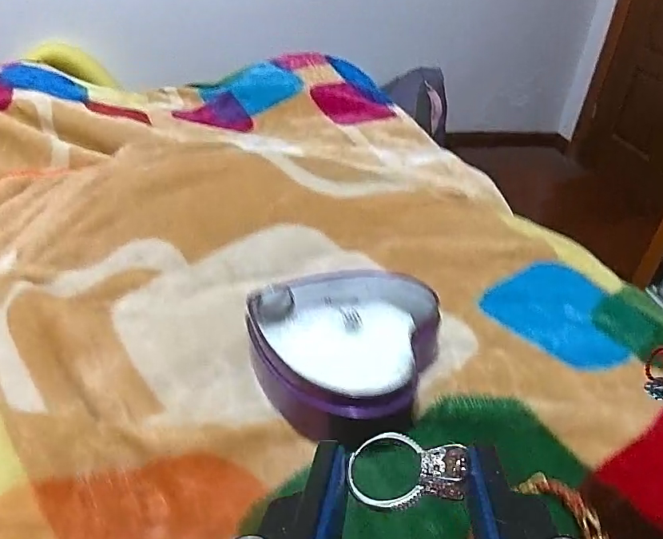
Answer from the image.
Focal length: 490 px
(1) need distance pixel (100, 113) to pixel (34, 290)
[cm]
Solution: 37.3 cm
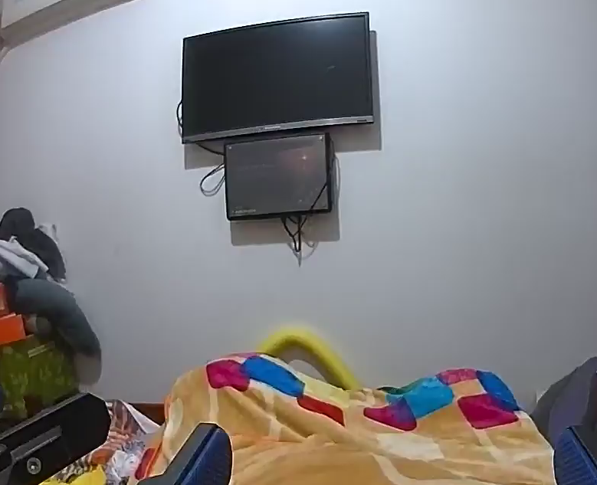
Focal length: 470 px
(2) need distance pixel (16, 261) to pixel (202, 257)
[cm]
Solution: 82.8 cm
